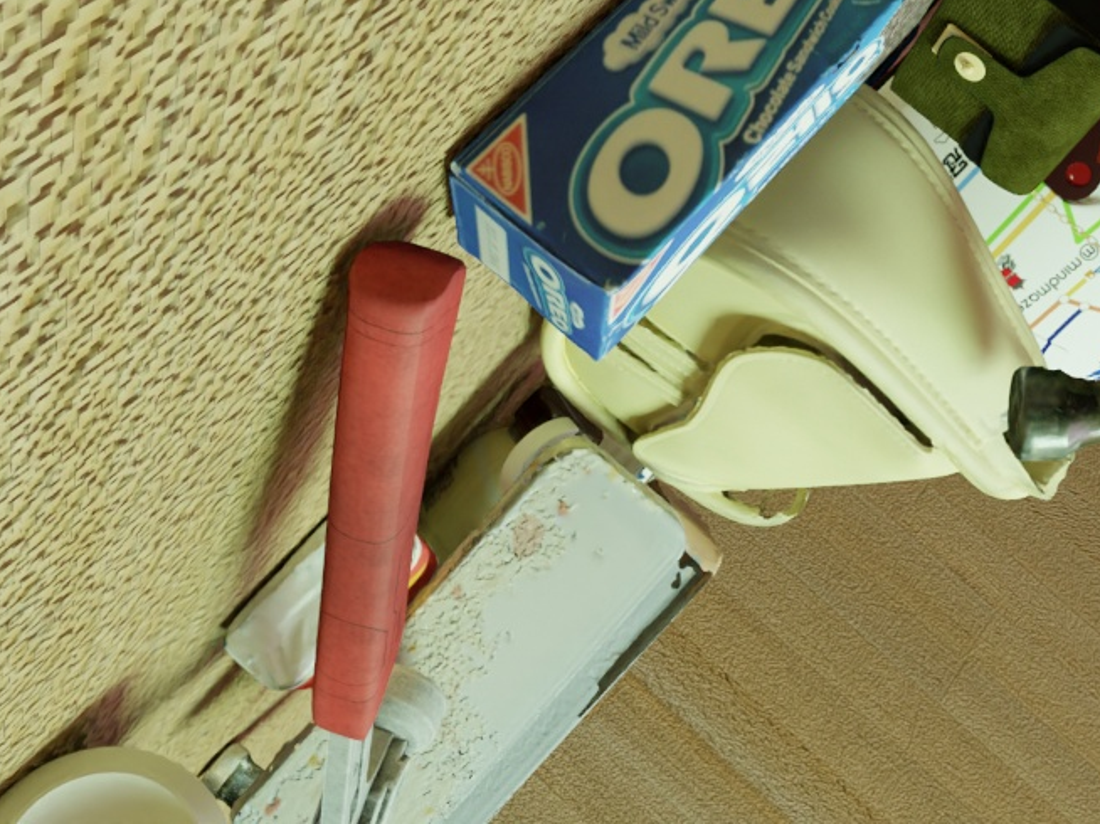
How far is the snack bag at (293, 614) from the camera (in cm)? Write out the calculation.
Edge pixels: (259, 684), (417, 537)
True size ≈ 8.7 cm
Size in pixels = √((417 − 259)² + (684 − 537)²) = 216 px
Focal length ≈ 1540 px
Depth = focal length × true size ÷ size in pixels = 1540 × 8.7 ÷ 216 = 62.0 cm
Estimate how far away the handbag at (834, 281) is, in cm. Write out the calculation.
Edge pixels: (589, 422), (938, 160)
True size ≈ 16.6 cm
Size in pixels = √((938 − 589)² + (422 − 160)²) = 436 px
Depth = focal length × true size ÷ size in pixels = 1540 × 16.6 ÷ 436 = 58.6 cm
